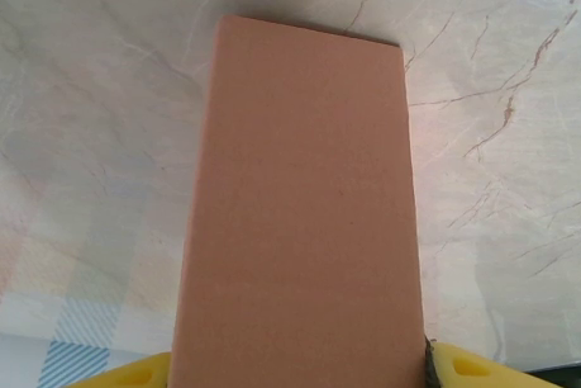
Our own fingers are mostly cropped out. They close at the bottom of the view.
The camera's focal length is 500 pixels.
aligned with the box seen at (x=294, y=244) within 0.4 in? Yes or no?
No

